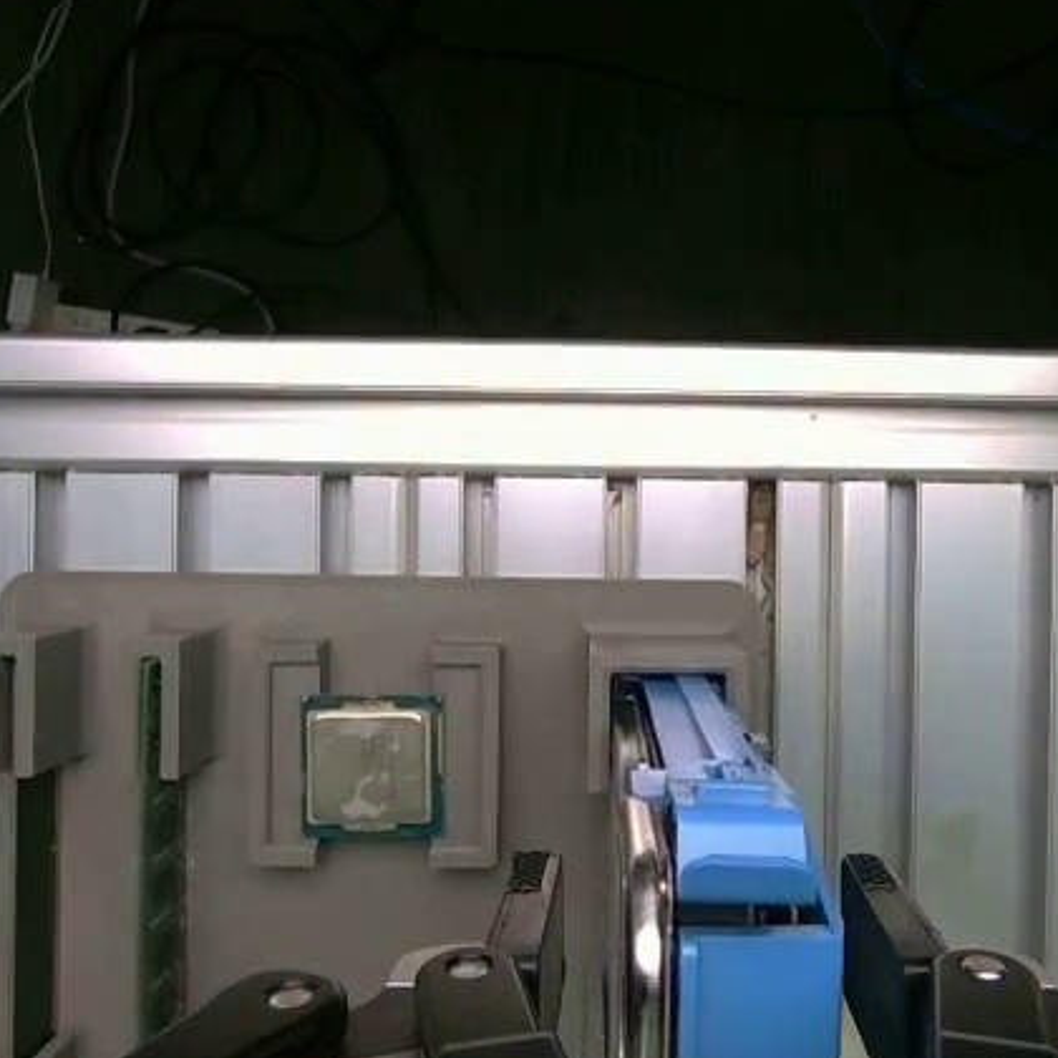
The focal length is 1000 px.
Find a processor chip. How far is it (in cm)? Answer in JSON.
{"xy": [371, 749], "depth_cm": 25.7}
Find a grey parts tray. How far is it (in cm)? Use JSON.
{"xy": [517, 656], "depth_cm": 27.0}
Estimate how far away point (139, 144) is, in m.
1.102
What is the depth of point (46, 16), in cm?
110.4
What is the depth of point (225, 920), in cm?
26.7
